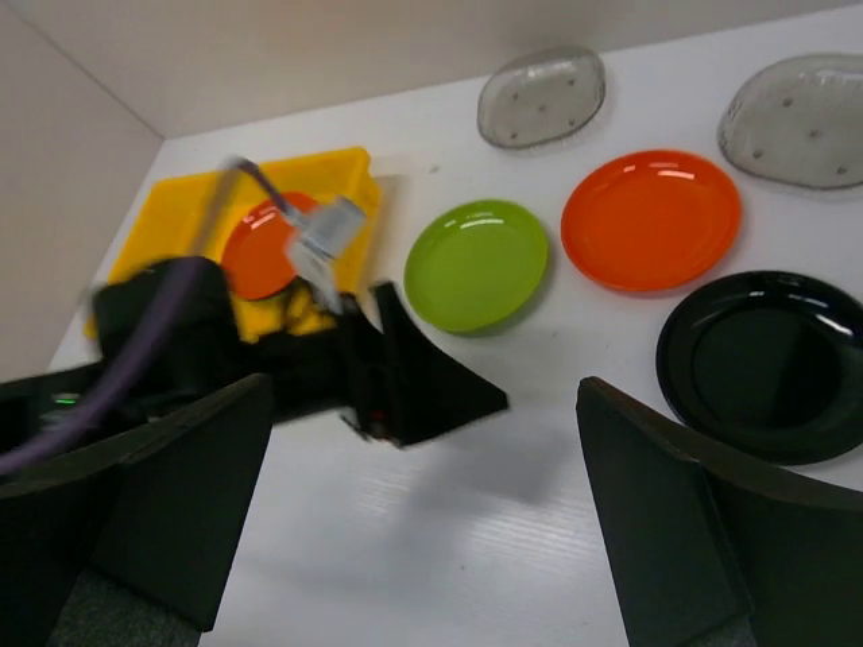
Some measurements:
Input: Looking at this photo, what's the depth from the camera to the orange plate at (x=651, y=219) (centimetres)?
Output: About 48.2 cm.
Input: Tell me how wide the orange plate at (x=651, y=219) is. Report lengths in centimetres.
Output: About 15.1 cm.
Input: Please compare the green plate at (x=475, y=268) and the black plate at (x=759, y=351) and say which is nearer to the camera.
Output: The black plate.
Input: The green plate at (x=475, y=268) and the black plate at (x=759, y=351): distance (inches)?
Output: About 10.3 in.
